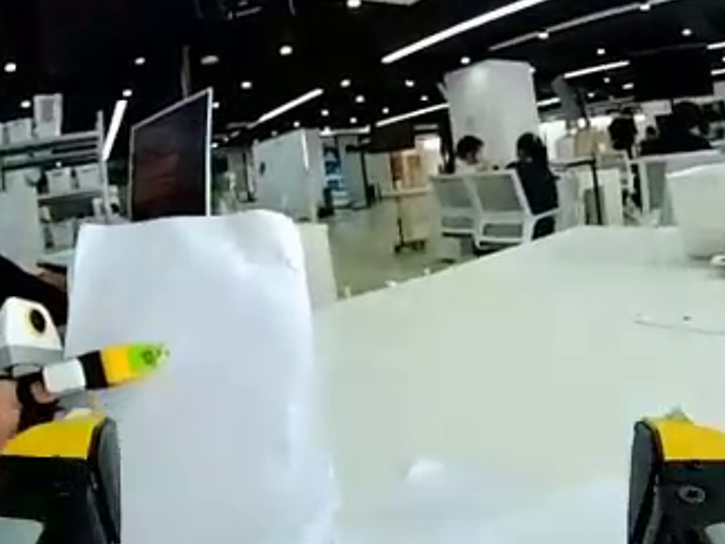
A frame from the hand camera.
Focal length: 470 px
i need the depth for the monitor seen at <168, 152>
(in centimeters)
82.9 cm.
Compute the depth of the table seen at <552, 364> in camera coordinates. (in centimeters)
41.6 cm.
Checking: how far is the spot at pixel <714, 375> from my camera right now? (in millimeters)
308 mm.
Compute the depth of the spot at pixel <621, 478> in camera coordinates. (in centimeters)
23.4 cm.
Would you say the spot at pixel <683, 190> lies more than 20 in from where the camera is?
Yes.
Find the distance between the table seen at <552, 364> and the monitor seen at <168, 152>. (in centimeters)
75.9 cm.
